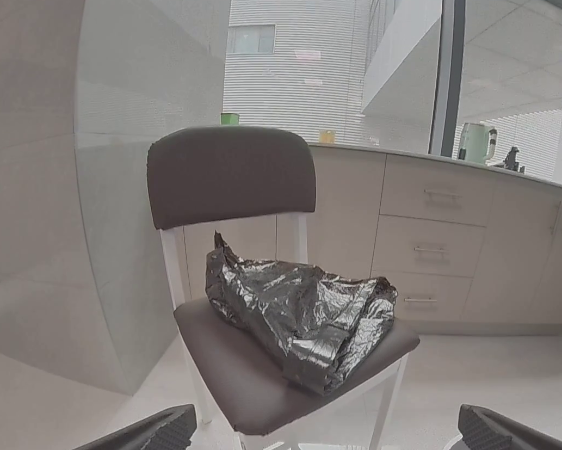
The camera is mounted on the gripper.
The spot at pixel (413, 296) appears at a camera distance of 1050 millimeters.
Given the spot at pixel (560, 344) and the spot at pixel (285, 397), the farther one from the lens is the spot at pixel (560, 344).
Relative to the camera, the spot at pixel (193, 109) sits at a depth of 1195 millimeters.
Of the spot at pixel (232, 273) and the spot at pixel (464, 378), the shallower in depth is the spot at pixel (232, 273).
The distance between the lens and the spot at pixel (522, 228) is 901 millimeters.
